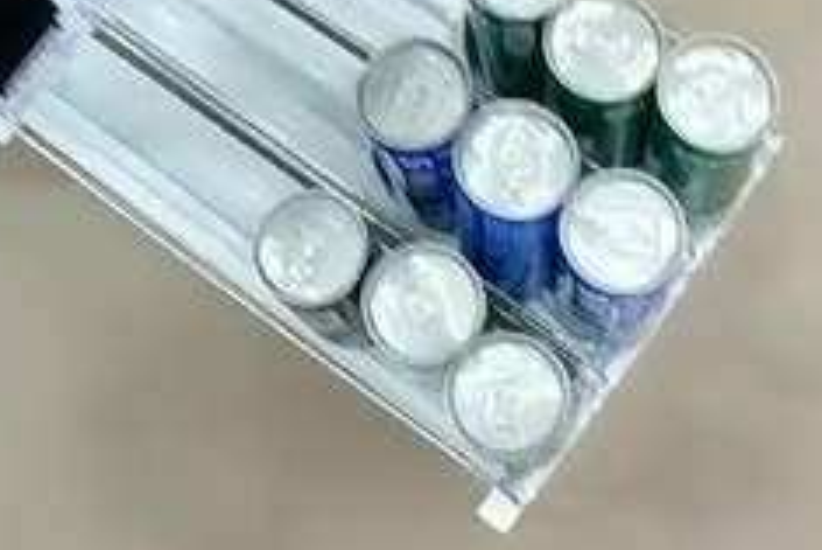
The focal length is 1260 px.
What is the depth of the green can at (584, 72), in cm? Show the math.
Actual span ≈ 4.5 cm
Endpoints: (548, 65), (650, 86)
Span in the image = sqrt((650 - 548)^2 + (86 - 65)^2) = 104 px
Depth = focal length * actual span / span in the image = 1260 * 4.5 / 104 = 54.5 cm
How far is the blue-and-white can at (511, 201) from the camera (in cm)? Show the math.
Actual span ≈ 4.5 cm
Endpoints: (456, 201), (564, 201)
Span in the image = 564 - 456 = 108 px
Depth = focal length * actual span / span in the image = 1260 * 4.5 / 108 = 52.5 cm
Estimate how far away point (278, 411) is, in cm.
66.6
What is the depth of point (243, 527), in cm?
65.8
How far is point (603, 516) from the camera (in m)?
0.616
